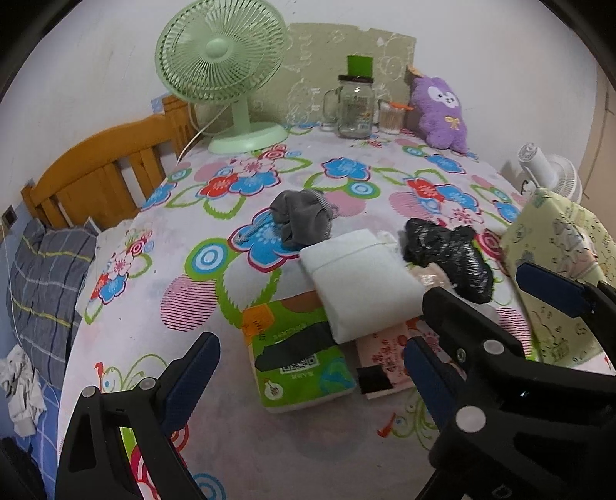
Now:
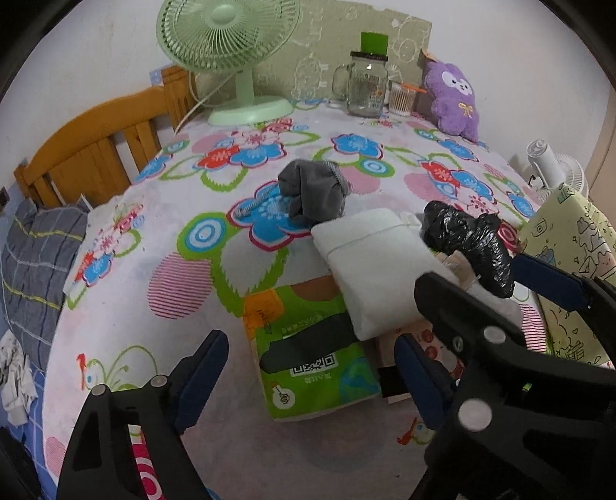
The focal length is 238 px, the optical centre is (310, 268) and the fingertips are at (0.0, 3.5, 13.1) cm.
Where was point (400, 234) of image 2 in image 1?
[377, 252]
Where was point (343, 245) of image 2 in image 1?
[325, 264]
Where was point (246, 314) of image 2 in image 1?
[245, 325]
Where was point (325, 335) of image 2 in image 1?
[309, 339]
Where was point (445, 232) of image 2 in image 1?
[421, 246]
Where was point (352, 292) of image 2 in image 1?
[330, 304]
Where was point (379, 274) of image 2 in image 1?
[354, 288]
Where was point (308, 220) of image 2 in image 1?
[297, 244]
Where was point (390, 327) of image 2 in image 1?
[363, 332]
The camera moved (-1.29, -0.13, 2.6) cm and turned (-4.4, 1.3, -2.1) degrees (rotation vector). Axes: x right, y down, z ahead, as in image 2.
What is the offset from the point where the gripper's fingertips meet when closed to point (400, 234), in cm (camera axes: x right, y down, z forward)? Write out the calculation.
Match in image 1: (377, 252)
Lens distortion: too large to triangulate
Depth by eye ~ 14.4 cm
Right of the camera ~ 5.8 cm
Down from the camera ~ -2.2 cm
From the fingertips = (right, down, depth) - fingertips = (5.8, -2.2, 14.4) - (0.0, 3.5, 13.1) = (5.8, -5.7, 1.3) cm
Between the fingers? no
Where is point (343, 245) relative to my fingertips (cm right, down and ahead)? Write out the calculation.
Match in image 1: (325, 264)
Lens distortion: small
Corrected for the turn = (325, 264) rotated by (4.4, -1.3, 2.1) degrees = (320, 246)
Parallax in x = 320 - 343 = -23 px
Pixels from centre = 320 - 310 = 10 px
Depth = (focal length * move right - pixels from centre * move ahead) / parallax = (238 * (-1.29) - 10 * 2.6) / (-23) = (-307.02 - 26) / (-23) = -333.02 / (-23) = 14.5 cm
Right of the camera = (x - centre x) * depth / focal length = (343 - 310) * 14.5 / 238 = 2.0 cm
Down from the camera = (y - centre y) * depth / focal length = (245 - 268) * 14.5 / 238 = -1.4 cm
From the fingertips = (right, down, depth) - fingertips = (2.0, -1.4, 14.5) - (0.0, 3.5, 13.1) = (2.0, -4.9, 1.4) cm
Between the fingers? no
